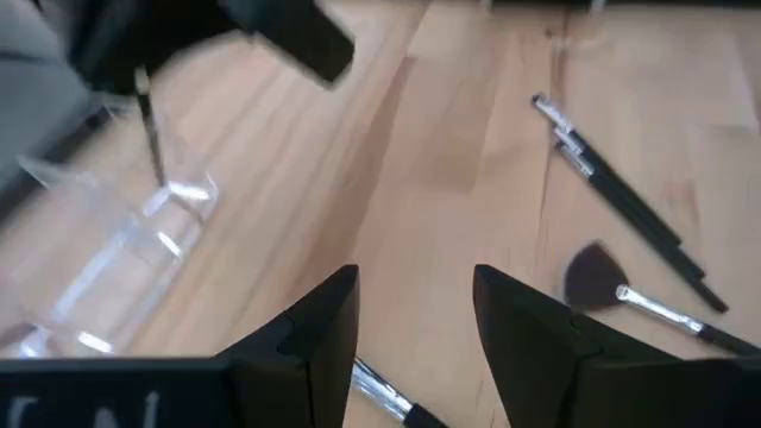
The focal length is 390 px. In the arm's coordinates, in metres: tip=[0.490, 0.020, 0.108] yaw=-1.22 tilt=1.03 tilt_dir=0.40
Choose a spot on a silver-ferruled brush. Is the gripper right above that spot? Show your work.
Silver-ferruled brush: pixel (387, 394)
Where the gripper would land: (424, 392)
Gap right in the picture: about -0.020 m
Gap up in the picture: about -0.001 m
Picture right, in the arm's axes = (cos(yaw), sin(yaw)) = (cos(-1.22), sin(-1.22)) = (0.344, -0.939)
Picture up, in the arm's axes = (-sin(yaw), cos(yaw)) = (0.939, 0.344)
Move = gap right * picture right + gap up * picture up = -0.020 * (0.344, -0.939) + (-0.001) * (0.939, 0.344) = (-0.008, 0.018) m
Goal = tip + move = (0.490, 0.020) + (-0.008, 0.018) = (0.482, 0.038) m
Distance to move = sqrt((-0.008)^2 + 0.018^2) = 0.01970 m
Lined up (within 0.02 m)? 0.01970 < 0.02, so yes
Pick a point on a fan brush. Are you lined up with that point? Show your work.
Fan brush: pixel (591, 277)
Where the gripper would land: (424, 392)
Gap right in the picture: about 0.099 m
Gap up in the picture: about 0.058 m
Picture right, in the arm's axes = (cos(yaw), sin(yaw)) = (cos(-1.22), sin(-1.22)) = (0.344, -0.939)
Picture up, in the arm's axes = (-sin(yaw), cos(yaw)) = (0.939, 0.344)
Move = gap right * picture right + gap up * picture up = 0.099 * (0.344, -0.939) + 0.058 * (0.939, 0.344) = (0.089, -0.073) m
Goal = tip + move = (0.490, 0.020) + (0.089, -0.073) = (0.579, -0.053) m
Distance to move = sqrt(0.089^2 + (-0.073)^2) = 0.115 m
Lined up (within 0.02 m)? 0.115 >= 0.02, so no
